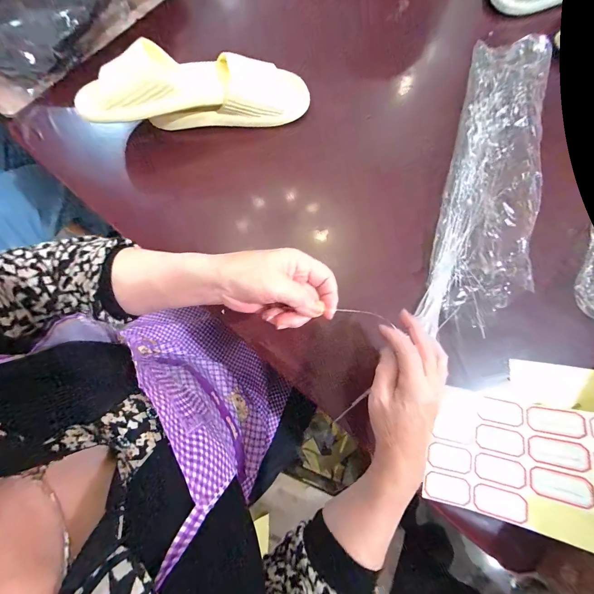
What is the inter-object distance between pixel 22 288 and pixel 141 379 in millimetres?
130

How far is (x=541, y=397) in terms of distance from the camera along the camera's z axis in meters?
0.370

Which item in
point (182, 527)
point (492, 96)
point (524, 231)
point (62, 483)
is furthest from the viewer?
point (492, 96)

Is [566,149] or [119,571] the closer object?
[119,571]

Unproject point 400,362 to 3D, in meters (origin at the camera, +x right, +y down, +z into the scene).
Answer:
(0.102, 0.065, 0.282)

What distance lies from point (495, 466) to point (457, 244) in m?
0.290

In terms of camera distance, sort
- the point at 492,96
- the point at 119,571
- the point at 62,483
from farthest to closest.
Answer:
the point at 492,96
the point at 62,483
the point at 119,571

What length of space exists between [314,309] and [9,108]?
638 mm

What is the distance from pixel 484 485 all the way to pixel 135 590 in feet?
1.242

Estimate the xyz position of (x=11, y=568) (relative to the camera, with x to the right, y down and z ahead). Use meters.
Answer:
(-0.126, 0.120, 0.127)

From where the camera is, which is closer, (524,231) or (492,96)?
(524,231)

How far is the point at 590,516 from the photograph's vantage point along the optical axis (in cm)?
29.5

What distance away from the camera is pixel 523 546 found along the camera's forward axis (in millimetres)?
341

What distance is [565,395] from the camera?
1.229 feet

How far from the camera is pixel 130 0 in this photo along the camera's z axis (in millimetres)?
516

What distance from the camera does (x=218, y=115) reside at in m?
0.448

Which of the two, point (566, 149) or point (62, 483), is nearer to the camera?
point (62, 483)

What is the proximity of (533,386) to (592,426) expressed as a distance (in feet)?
0.209

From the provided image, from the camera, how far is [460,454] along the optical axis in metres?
0.361

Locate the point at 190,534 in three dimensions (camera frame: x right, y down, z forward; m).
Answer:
(-0.074, 0.166, 0.201)

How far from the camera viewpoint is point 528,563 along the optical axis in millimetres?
324

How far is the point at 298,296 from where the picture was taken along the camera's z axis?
0.261 m

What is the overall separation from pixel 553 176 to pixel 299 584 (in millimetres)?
1051
